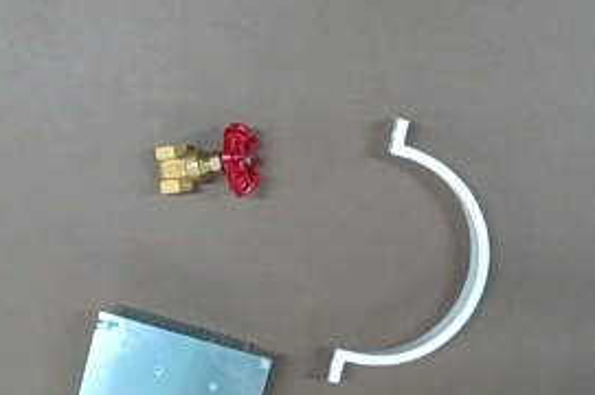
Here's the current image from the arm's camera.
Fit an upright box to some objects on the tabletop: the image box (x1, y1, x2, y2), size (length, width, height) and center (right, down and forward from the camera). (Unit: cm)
brass valve: [156, 145, 224, 195]; [4.4, 3.5, 2.6]; [-7.7, -2.0, 62.2] cm

